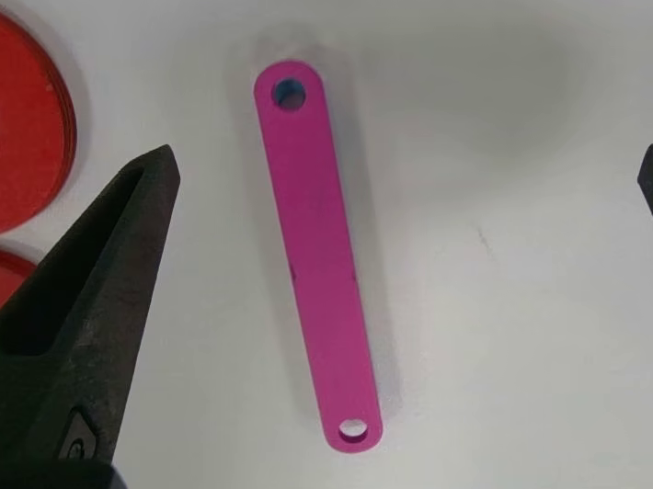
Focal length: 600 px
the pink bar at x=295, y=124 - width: 2 cm
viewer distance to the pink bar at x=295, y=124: 17 cm
